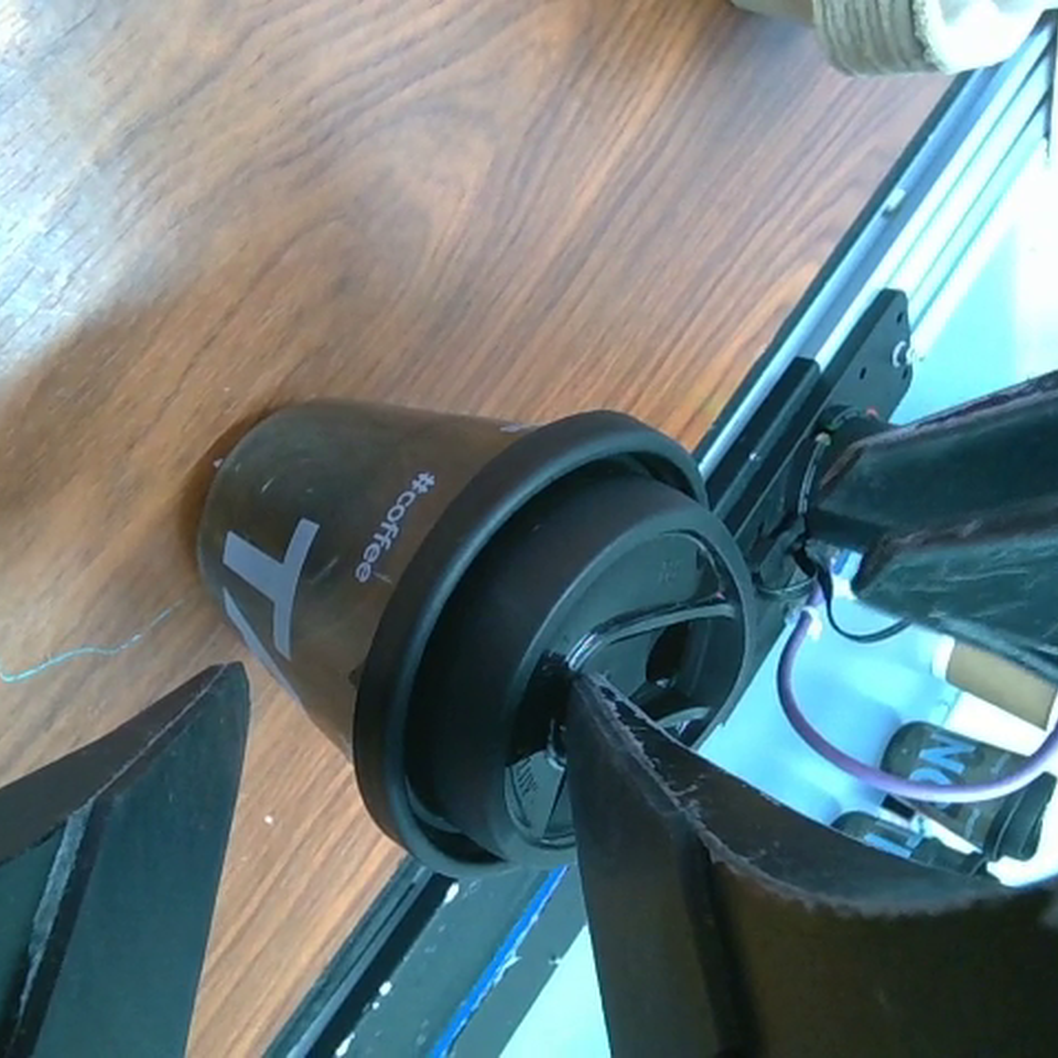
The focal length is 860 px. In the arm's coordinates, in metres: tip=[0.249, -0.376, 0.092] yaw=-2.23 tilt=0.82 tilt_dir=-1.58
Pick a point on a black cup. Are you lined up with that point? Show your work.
Black cup: pixel (422, 567)
Where the gripper would land, going straight down: (400, 678)
Error right in the picture ≈ -0.003 m
Error up in the picture ≈ 0.025 m
Picture right, in the arm's axes = (cos(yaw), sin(yaw)) = (cos(-2.23), sin(-2.23)) = (-0.612, -0.790)
Picture up, in the arm's axes = (-sin(yaw), cos(yaw)) = (0.790, -0.612)
Move = error right · picture right + error up · picture up = -0.003 · (-0.612, -0.790) + 0.025 · (0.790, -0.612) = (0.022, -0.013) m
Target = tip + move = (0.249, -0.376) + (0.022, -0.013) = (0.271, -0.389) m
Distance to move = √(0.022² + (-0.013)²) = 0.026 m
Lined up (within 0.02 m)? 0.026 ≥ 0.02, so no
